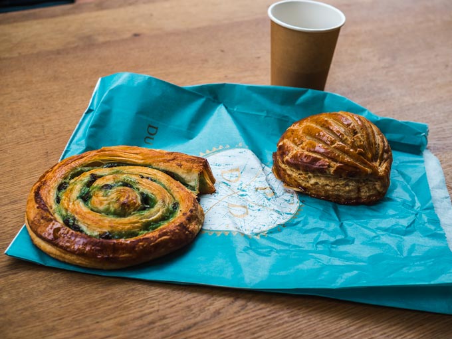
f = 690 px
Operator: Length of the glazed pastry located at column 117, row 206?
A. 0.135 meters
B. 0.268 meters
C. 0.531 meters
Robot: A
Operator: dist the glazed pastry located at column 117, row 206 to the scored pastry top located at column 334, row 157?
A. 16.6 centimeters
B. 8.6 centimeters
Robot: A
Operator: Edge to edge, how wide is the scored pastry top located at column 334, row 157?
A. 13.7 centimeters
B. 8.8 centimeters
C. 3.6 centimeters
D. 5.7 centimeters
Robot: B
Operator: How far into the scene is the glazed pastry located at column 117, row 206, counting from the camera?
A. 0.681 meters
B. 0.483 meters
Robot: B
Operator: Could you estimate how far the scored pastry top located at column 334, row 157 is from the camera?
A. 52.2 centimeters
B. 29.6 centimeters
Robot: A
